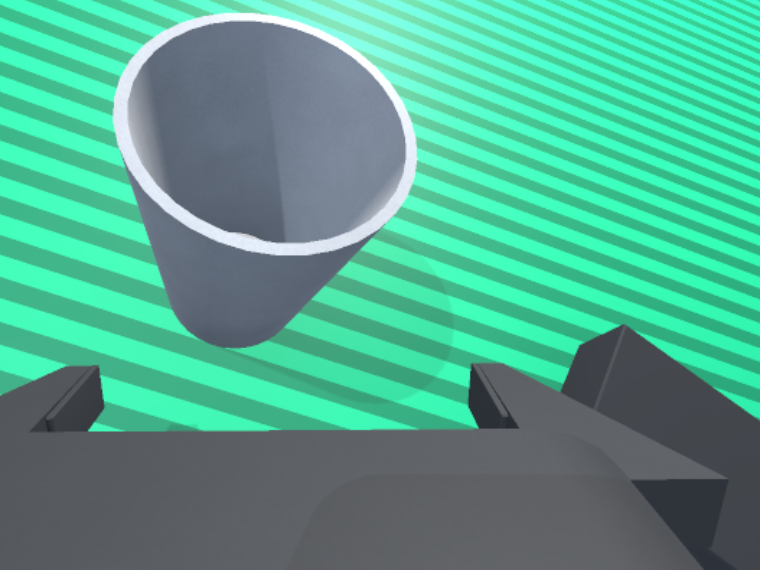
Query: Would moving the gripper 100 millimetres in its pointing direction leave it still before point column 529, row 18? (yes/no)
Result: Yes.
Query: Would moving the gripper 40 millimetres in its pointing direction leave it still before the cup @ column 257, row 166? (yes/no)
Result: Yes.
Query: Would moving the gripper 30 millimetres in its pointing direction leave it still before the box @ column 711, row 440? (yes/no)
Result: Yes.
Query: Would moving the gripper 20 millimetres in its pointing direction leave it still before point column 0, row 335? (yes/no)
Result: Yes.
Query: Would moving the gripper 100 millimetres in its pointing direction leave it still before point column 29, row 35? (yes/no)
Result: Yes.
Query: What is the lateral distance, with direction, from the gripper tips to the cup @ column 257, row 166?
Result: 0.5 inches left, roughly.
